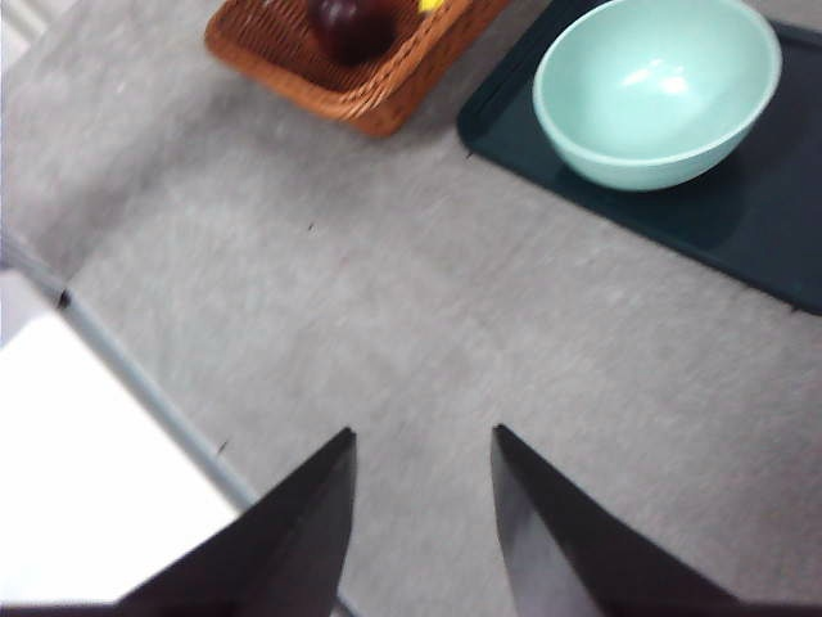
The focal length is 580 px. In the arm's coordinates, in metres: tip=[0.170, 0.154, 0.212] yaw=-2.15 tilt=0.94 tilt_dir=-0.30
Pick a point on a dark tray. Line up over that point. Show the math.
Dark tray: at (746, 219)
Spot straight below the gripper: (557, 553)
Gap right in the picture: about 0.120 m
Gap up in the picture: about 0.164 m
Picture right, in the arm's axes = (cos(yaw), sin(yaw)) = (cos(-2.15), sin(-2.15)) = (-0.547, -0.837)
Picture up, in the arm's axes = (-sin(yaw), cos(yaw)) = (0.837, -0.547)
Move = gap right * picture right + gap up * picture up = 0.120 * (-0.547, -0.837) + 0.164 * (0.837, -0.547) = (0.072, -0.190) m
Target = tip + move = (0.170, 0.154) + (0.072, -0.190) = (0.242, -0.036) m
Distance to move = sqrt(0.072^2 + (-0.190)^2) = 0.203 m
Lined up before the move (within 0.02 m)? 0.203 >= 0.02, so no
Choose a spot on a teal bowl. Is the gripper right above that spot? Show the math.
Teal bowl: at (651, 89)
Spot straight below the gripper: (557, 553)
Gap right in the picture: about 0.089 m
Gap up in the picture: about 0.261 m
Picture right, in the arm's axes = (cos(yaw), sin(yaw)) = (cos(-2.15), sin(-2.15)) = (-0.547, -0.837)
Picture up, in the arm's axes = (-sin(yaw), cos(yaw)) = (0.837, -0.547)
Move = gap right * picture right + gap up * picture up = 0.089 * (-0.547, -0.837) + 0.261 * (0.837, -0.547) = (0.170, -0.217) m
Target = tip + move = (0.170, 0.154) + (0.170, -0.217) = (0.340, -0.063) m
Distance to move = sqrt(0.170^2 + (-0.217)^2) = 0.276 m
Lined up (within 0.02 m)? 0.276 >= 0.02, so no
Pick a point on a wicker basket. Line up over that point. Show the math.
Wicker basket: at (261, 37)
Spot straight below the gripper: (557, 553)
Gap right in the picture: about -0.187 m
Gap up in the picture: about 0.385 m
Picture right, in the arm's axes = (cos(yaw), sin(yaw)) = (cos(-2.15), sin(-2.15)) = (-0.547, -0.837)
Picture up, in the arm's axes = (-sin(yaw), cos(yaw)) = (0.837, -0.547)
Move = gap right * picture right + gap up * picture up = -0.187 * (-0.547, -0.837) + 0.385 * (0.837, -0.547) = (0.425, -0.054) m
Target = tip + move = (0.170, 0.154) + (0.425, -0.054) = (0.595, 0.100) m
Distance to move = sqrt(0.425^2 + (-0.054)^2) = 0.428 m
Lined up before the move (within 0.02 m)? 0.428 >= 0.02, so no
